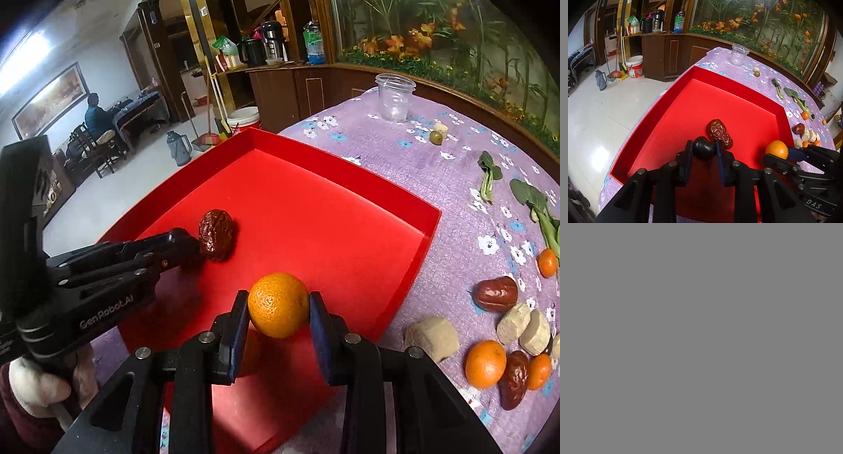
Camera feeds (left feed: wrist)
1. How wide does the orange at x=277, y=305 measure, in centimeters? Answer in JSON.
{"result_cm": 3.1}
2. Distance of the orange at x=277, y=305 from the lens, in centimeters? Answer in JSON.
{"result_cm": 9.8}
